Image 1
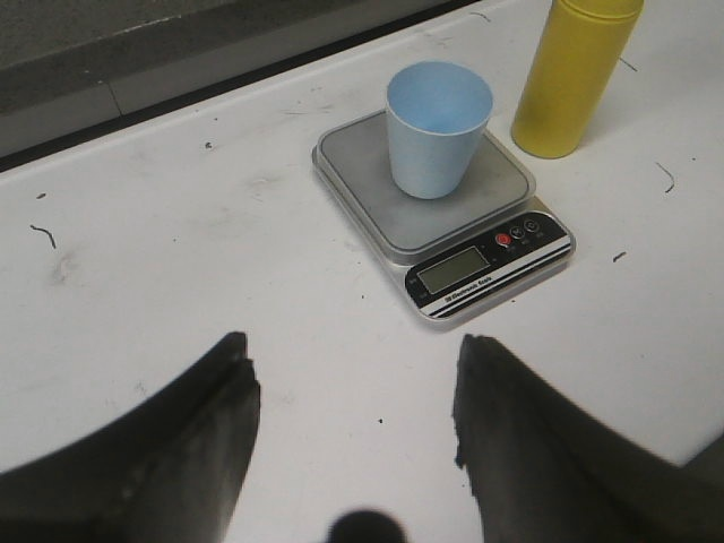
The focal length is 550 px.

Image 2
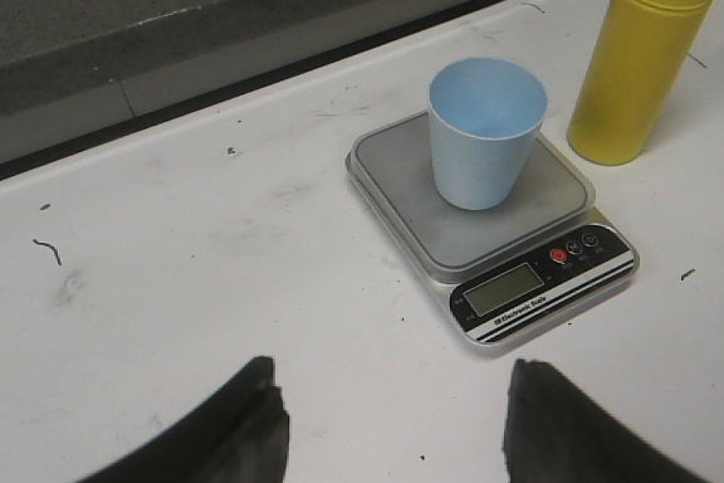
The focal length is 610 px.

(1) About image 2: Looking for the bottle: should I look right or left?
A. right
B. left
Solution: A
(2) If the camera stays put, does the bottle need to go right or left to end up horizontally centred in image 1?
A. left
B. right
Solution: A
